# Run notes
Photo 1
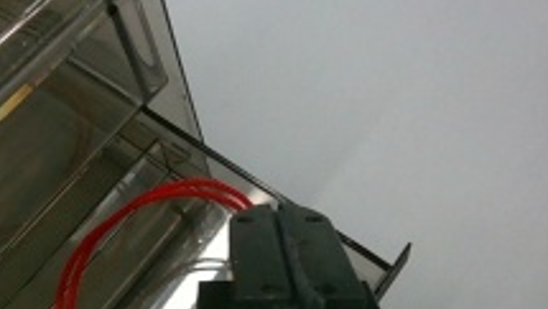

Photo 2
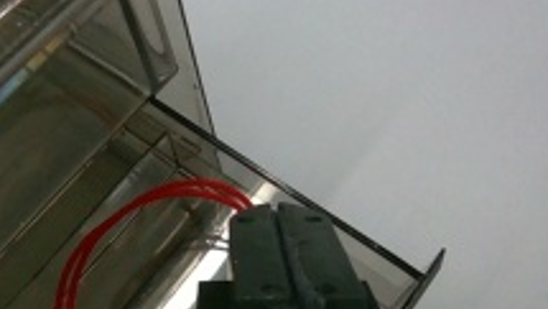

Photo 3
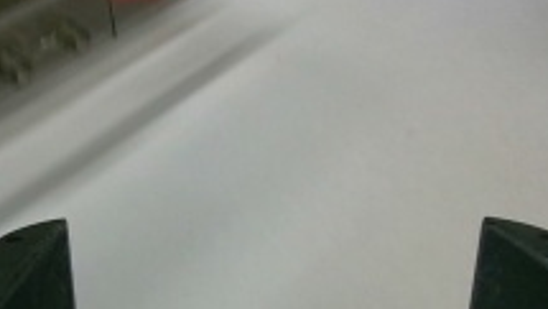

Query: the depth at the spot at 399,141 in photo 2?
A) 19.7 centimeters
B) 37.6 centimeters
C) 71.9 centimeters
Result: A)
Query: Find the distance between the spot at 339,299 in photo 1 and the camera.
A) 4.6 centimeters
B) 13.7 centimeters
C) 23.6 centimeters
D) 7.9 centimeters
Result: D)
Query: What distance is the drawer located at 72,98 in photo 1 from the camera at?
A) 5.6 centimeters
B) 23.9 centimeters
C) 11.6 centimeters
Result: C)
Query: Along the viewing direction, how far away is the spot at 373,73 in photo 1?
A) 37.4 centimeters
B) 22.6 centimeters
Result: B)
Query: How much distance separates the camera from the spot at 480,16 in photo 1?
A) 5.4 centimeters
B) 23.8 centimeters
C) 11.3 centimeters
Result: B)
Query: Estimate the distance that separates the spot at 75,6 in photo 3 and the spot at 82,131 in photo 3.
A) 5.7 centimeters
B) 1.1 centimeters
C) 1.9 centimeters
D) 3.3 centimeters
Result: A)
